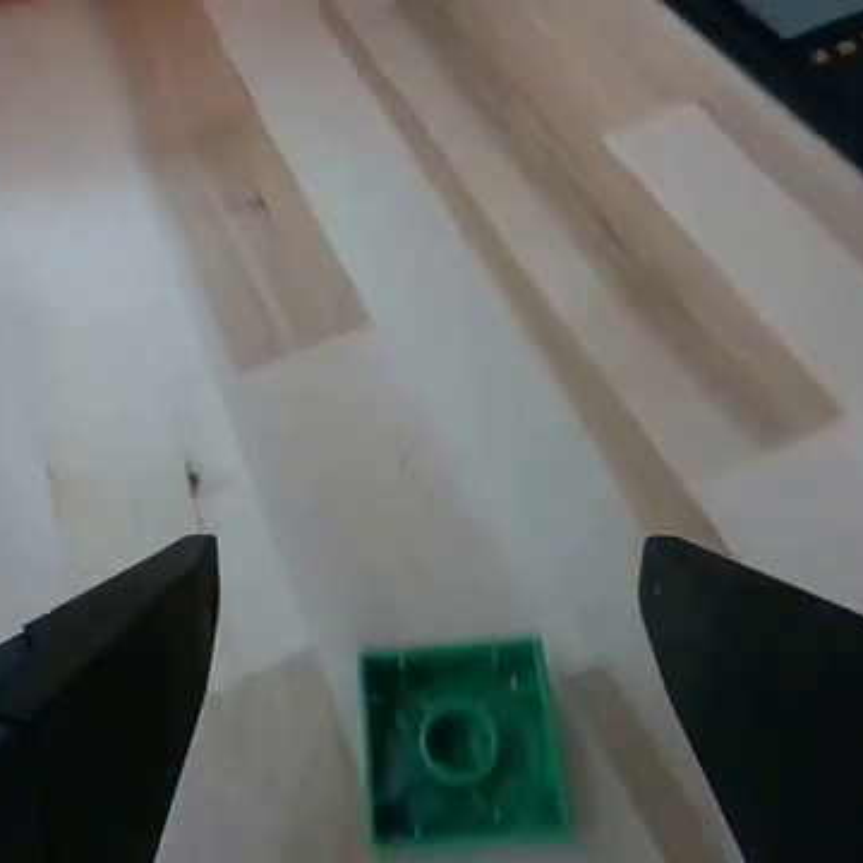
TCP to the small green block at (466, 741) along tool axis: 0.010 m
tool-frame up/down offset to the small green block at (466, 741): Down: 0.038 m
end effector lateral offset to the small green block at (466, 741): Right: 0.007 m
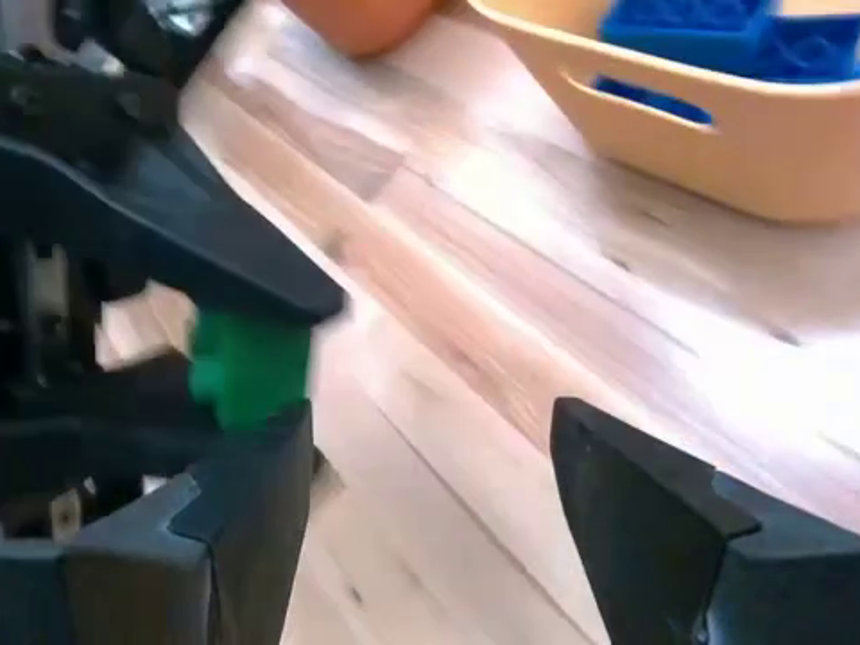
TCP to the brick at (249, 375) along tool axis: 0.013 m
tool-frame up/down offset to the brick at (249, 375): Up: 0.004 m
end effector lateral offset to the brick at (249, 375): Left: 0.036 m
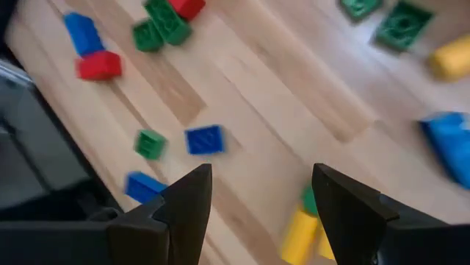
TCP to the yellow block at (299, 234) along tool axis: 0.101 m
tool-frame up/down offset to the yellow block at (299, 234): Down: 0.131 m
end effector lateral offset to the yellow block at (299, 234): Right: 0.054 m
